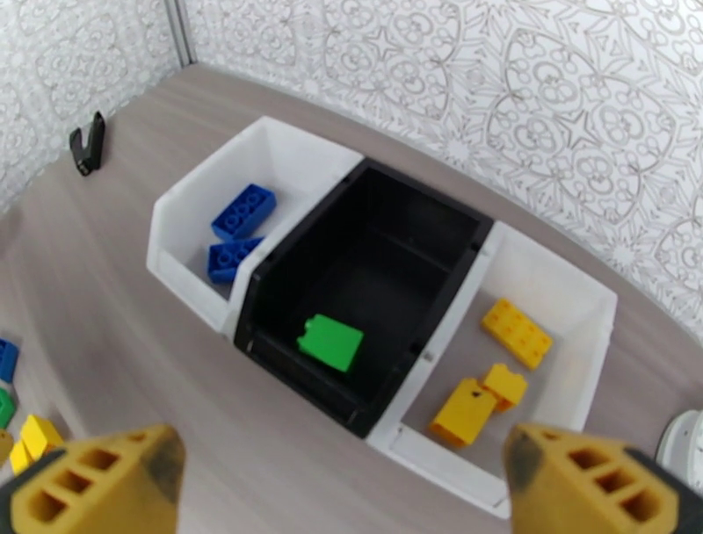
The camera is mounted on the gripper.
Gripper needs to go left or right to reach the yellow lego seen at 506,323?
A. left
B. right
B
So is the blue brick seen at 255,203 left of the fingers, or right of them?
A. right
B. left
B
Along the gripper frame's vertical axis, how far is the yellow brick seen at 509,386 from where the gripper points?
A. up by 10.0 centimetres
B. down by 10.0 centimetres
B
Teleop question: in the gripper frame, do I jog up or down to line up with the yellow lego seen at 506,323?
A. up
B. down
B
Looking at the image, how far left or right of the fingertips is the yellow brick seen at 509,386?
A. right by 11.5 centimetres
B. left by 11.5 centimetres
A
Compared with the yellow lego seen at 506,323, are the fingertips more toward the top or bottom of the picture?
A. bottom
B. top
A
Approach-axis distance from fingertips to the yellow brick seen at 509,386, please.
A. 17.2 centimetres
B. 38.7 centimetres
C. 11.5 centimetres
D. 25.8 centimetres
C
